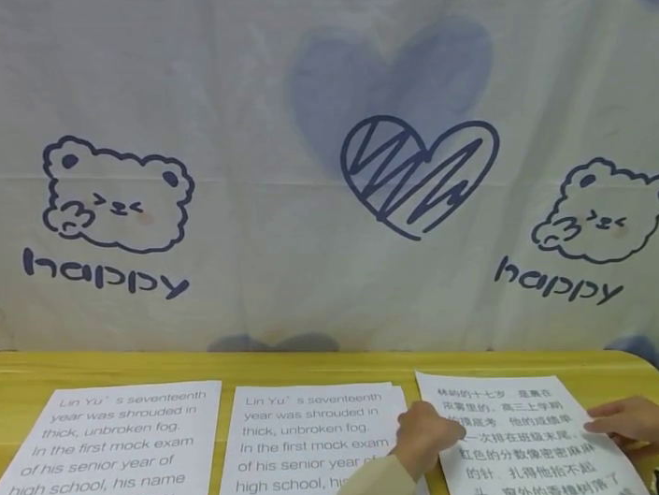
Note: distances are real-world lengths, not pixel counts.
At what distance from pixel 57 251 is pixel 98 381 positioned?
0.201 m

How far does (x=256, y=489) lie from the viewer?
473mm

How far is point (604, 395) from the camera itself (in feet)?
2.061

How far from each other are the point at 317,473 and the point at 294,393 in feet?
0.442

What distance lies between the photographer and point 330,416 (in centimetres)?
57.6

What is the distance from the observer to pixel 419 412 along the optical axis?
465mm

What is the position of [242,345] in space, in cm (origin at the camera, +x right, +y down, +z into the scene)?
(-12.9, 16.2, 69.5)

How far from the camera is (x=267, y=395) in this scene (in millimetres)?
608

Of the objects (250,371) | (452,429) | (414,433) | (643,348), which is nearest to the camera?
(414,433)

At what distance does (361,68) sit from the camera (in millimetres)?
507

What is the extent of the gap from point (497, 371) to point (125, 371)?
1.743 ft

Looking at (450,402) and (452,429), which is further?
(450,402)

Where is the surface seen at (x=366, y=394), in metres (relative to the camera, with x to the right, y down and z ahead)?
(0.050, 0.218, 0.615)

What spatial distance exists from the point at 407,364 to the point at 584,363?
0.277 m

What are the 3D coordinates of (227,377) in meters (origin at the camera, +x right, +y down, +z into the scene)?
(-0.141, 0.200, 0.644)

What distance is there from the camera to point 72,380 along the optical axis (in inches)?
25.24

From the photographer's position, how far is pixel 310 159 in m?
0.555

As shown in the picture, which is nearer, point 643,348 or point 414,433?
point 414,433

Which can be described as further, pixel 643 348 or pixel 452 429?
pixel 643 348

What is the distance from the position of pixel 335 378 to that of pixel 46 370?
400mm

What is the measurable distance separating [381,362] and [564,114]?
16.84 inches

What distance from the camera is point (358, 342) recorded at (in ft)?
2.290

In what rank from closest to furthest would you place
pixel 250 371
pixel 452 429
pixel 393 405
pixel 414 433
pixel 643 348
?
pixel 414 433
pixel 452 429
pixel 393 405
pixel 250 371
pixel 643 348
